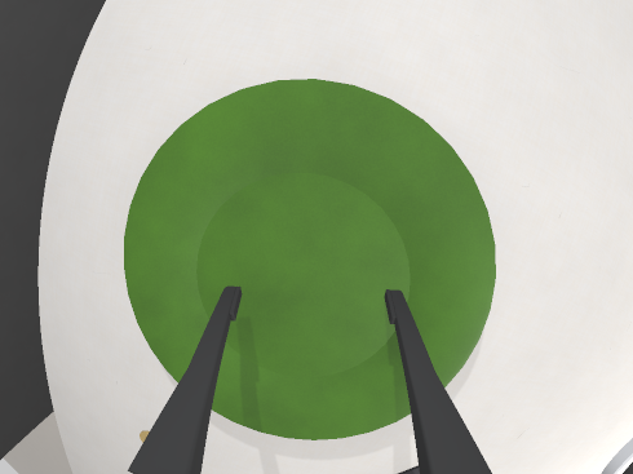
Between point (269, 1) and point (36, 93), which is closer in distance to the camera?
point (269, 1)

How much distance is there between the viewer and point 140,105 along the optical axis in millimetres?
141

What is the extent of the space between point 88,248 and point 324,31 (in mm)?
187

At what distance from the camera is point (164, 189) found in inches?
5.33

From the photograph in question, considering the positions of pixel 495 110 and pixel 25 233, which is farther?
pixel 25 233

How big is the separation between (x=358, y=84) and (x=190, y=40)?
0.307 feet

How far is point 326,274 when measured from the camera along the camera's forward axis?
14.5cm

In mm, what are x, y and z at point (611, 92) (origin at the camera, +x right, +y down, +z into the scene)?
(185, -92, 114)

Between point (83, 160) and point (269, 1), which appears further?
point (83, 160)

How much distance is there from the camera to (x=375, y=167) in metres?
0.129

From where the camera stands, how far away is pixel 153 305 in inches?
5.80

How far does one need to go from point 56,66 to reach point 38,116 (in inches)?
3.51

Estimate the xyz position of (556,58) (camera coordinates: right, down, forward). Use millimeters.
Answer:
(135, -102, 116)

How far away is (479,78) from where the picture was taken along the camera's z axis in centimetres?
12.5

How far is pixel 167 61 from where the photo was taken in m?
0.135

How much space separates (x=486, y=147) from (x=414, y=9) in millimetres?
80

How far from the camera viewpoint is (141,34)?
0.133m
